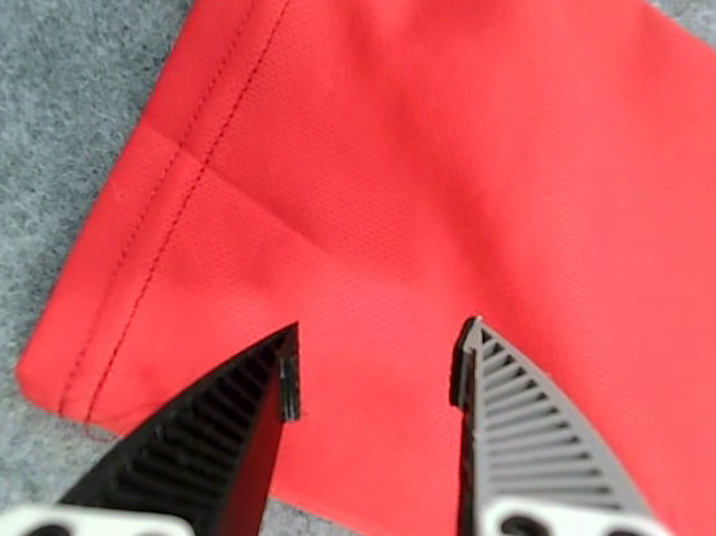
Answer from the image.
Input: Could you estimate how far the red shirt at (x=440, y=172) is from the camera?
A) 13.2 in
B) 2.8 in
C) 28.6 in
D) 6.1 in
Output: D
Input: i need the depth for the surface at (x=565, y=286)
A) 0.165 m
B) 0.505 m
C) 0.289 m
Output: A
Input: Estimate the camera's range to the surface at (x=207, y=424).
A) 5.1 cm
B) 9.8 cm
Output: B
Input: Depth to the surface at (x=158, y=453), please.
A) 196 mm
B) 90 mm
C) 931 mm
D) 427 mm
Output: B
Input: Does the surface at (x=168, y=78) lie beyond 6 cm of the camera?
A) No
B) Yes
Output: B
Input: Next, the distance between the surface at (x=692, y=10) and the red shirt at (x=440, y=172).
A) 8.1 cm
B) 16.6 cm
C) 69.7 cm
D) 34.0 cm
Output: A
